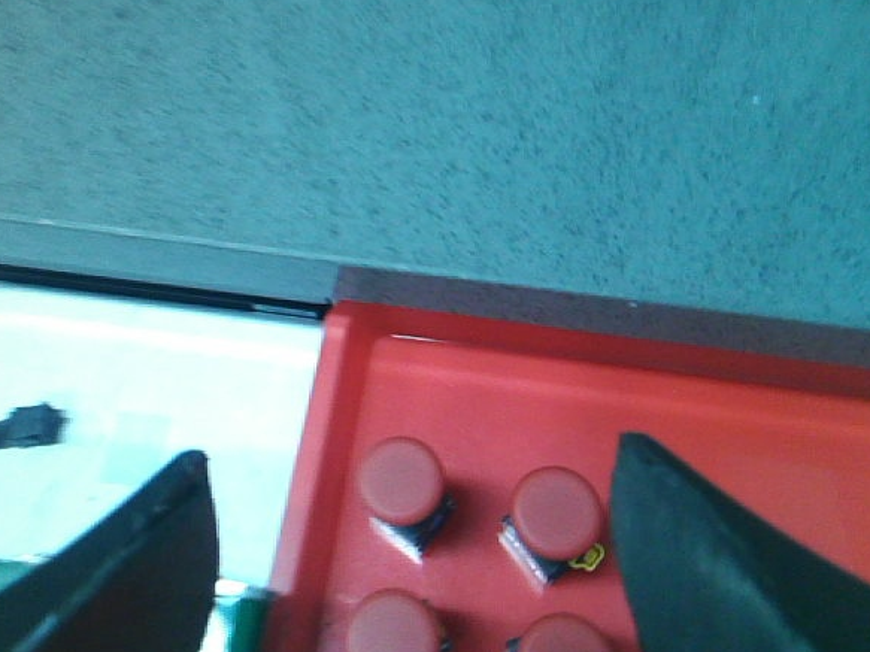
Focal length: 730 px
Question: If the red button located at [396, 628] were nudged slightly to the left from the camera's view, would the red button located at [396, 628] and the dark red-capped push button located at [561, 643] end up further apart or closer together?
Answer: Further apart.

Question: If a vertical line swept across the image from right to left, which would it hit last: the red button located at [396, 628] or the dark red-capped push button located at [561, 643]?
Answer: The red button.

